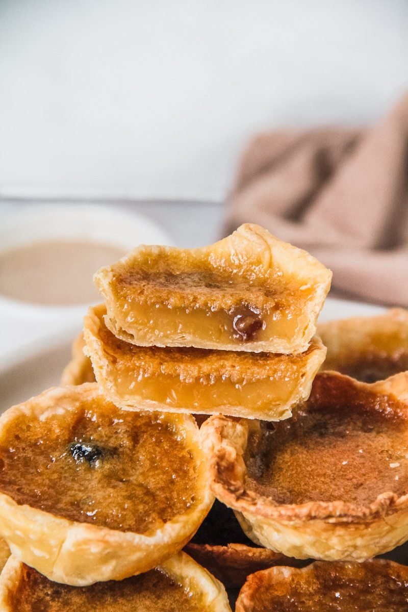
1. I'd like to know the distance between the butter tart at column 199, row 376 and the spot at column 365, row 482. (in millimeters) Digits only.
60
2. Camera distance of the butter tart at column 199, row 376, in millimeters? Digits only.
309
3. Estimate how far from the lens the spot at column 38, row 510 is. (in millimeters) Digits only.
289
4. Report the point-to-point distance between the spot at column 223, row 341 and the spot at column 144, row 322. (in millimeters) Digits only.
25
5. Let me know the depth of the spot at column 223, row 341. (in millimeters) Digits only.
310
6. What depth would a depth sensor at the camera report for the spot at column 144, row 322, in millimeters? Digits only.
311
